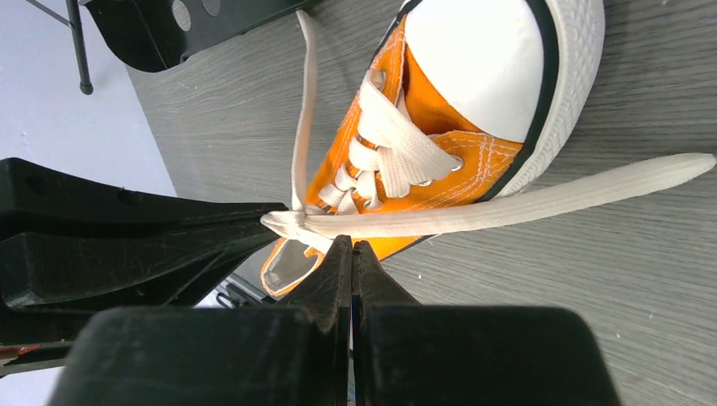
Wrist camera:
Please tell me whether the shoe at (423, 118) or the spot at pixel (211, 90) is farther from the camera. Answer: the spot at pixel (211, 90)
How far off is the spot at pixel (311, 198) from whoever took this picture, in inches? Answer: 7.7 inches
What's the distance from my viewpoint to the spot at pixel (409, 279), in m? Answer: 0.263 metres
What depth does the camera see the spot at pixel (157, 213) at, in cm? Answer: 15.9 centimetres
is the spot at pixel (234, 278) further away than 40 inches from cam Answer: no
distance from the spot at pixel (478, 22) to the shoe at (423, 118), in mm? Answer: 40 millimetres
